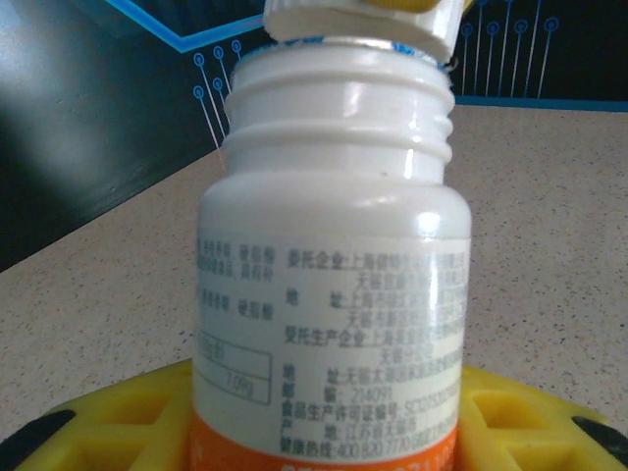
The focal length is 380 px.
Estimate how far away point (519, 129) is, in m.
0.467
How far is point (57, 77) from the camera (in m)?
0.402
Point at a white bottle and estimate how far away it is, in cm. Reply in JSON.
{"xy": [334, 275], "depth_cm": 4.7}
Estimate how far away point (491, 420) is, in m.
0.068
